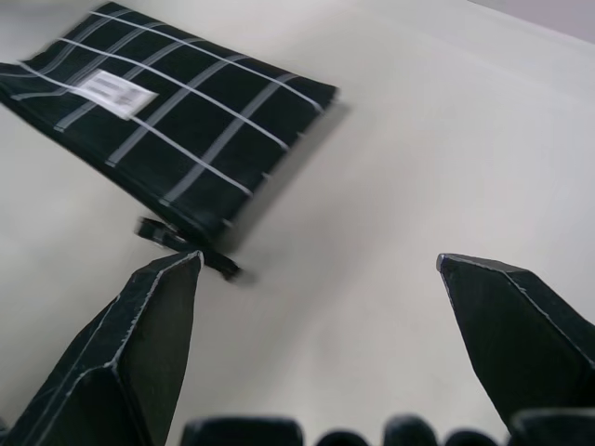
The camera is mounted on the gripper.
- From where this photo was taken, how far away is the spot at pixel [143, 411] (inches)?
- About 2.4 inches.
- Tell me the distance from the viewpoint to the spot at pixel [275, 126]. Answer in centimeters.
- The spot at pixel [275, 126] sits about 22.3 centimeters away.
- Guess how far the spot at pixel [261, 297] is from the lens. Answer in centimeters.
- That's 18.3 centimeters.
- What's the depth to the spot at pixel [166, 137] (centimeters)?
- Roughly 21.9 centimeters.
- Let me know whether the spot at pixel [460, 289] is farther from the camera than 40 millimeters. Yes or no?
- yes
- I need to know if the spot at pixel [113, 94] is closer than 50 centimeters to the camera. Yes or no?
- yes
